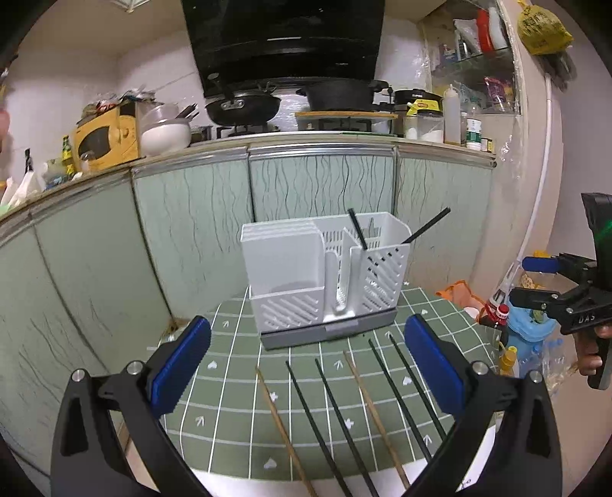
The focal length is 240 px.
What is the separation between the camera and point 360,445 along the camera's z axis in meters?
0.208

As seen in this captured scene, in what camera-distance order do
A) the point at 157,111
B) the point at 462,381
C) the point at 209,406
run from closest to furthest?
the point at 462,381 → the point at 209,406 → the point at 157,111

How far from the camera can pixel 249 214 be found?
722mm

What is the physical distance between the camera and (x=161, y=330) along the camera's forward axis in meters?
0.820

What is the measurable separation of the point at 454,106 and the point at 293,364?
95.6cm

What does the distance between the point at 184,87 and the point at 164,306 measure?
3.867 feet

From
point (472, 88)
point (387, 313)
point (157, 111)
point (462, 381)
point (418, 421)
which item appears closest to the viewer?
point (462, 381)

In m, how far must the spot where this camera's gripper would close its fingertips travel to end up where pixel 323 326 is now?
0.235

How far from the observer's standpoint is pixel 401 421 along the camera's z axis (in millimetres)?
229

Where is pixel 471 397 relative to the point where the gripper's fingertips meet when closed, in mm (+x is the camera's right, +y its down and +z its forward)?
(52, 10, -81)

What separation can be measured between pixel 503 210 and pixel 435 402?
773 mm

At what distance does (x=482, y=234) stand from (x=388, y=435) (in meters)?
0.881

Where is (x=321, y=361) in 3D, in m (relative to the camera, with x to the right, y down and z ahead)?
(0.024, 0.164, 0.335)

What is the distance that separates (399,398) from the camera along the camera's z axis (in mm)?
259

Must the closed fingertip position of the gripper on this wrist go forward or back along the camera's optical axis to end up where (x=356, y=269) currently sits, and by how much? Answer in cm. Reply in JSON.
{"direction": "forward", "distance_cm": 19.5}

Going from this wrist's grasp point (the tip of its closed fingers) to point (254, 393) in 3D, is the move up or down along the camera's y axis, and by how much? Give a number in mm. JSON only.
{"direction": "down", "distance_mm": 159}

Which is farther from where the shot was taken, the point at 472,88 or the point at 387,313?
the point at 472,88

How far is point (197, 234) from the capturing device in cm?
74.5

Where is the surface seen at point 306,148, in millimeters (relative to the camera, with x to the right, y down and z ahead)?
(-1, -309, 639)

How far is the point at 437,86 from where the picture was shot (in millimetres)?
903

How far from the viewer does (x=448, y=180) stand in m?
0.667

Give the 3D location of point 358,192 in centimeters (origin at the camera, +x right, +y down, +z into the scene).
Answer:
(16.3, -19.1, 70.2)

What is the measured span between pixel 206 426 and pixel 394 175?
76.5cm

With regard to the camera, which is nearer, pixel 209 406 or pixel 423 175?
pixel 209 406

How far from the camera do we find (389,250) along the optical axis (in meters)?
0.320

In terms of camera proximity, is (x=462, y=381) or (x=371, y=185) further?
(x=371, y=185)

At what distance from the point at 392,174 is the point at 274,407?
686 millimetres
